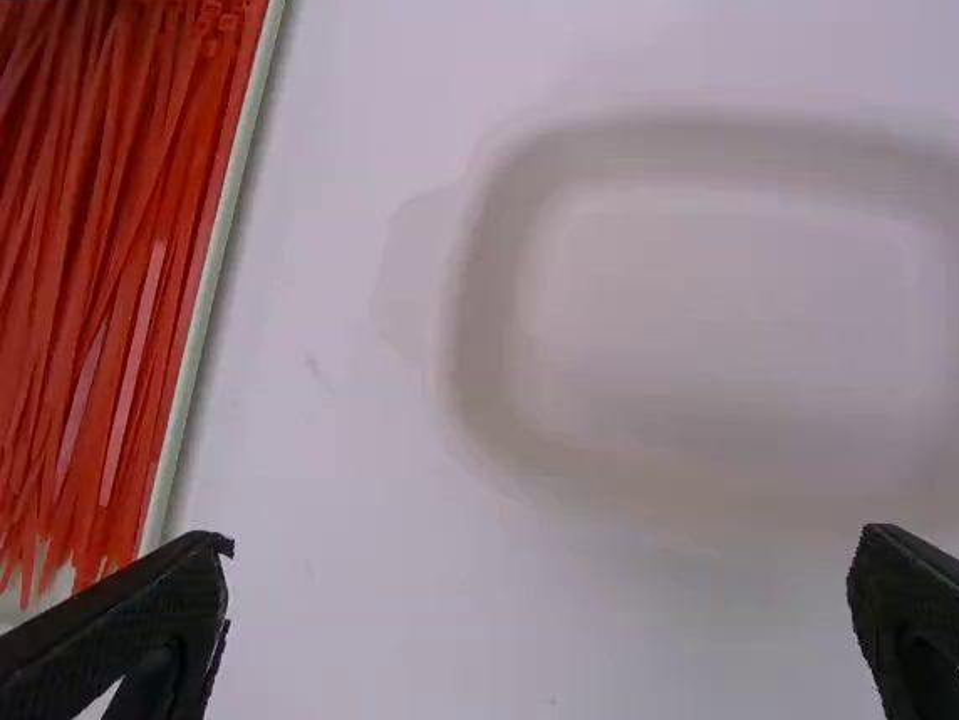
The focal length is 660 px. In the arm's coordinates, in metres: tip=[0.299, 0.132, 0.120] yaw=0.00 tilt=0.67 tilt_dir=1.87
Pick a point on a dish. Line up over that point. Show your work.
Dish: pixel (738, 318)
Where the gripper would land: (638, 492)
Offset right in the image ≈ 0.039 m
Offset up in the image ≈ 0.064 m
Image right, in the arm's axes = (cos(yaw), sin(yaw)) = (cos(0.00), sin(0.00)) = (1.000, 0.000)
Image up, in the arm's axes = (-sin(yaw), cos(yaw)) = (0.000, 1.000)
Move = offset right * image right + offset up * image up = 0.039 * (1.000, 0.000) + 0.064 * (0.000, 1.000) = (0.039, 0.064) m
New position = tip + move = (0.299, 0.132) + (0.039, 0.064) = (0.338, 0.196) m
Distance to move = sqrt(0.039^2 + 0.064^2) = 0.075 m
Already lined up (within 0.02 m)? 0.075 >= 0.02, so no
